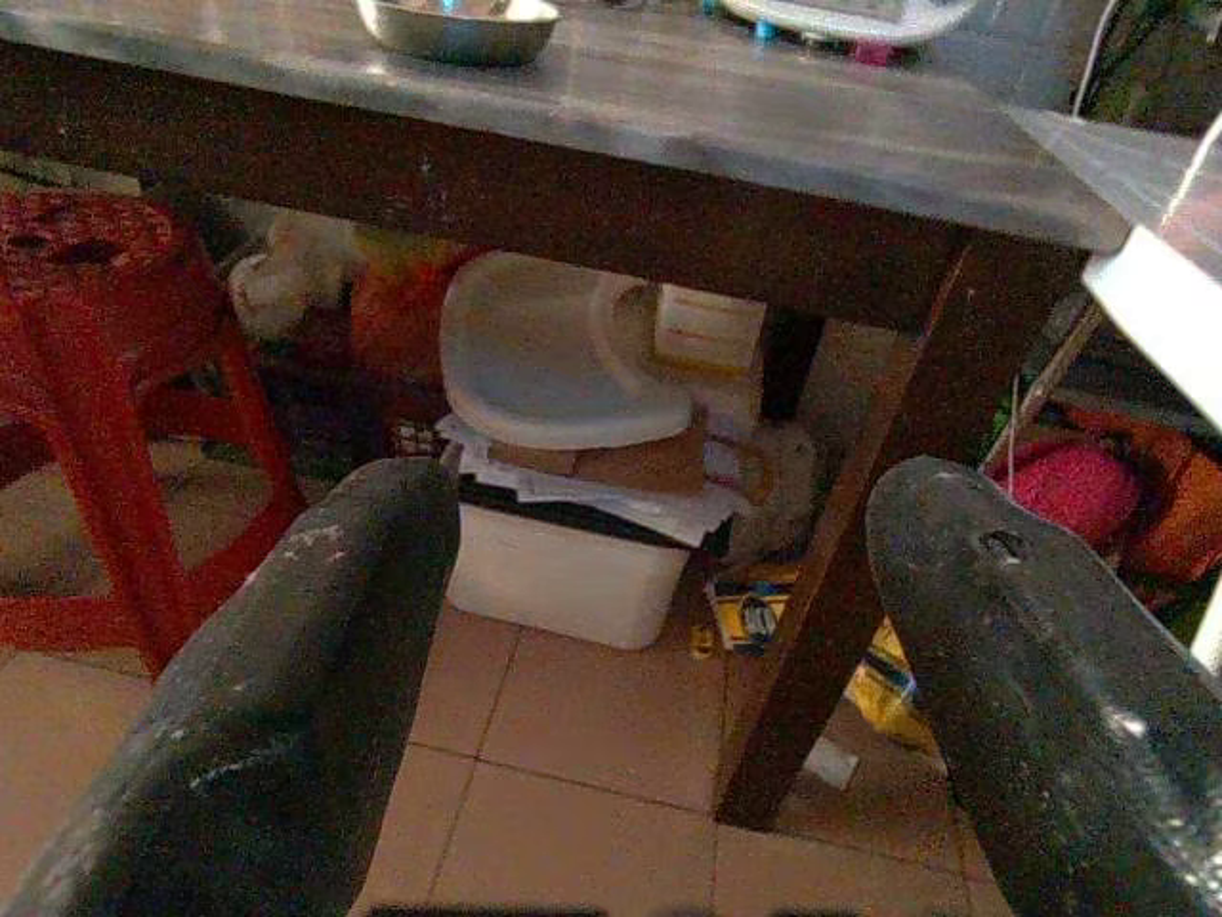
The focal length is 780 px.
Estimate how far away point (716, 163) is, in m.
0.410
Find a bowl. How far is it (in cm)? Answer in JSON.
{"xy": [503, 33], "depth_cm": 44.2}
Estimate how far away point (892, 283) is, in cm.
44.8
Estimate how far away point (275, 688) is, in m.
0.060
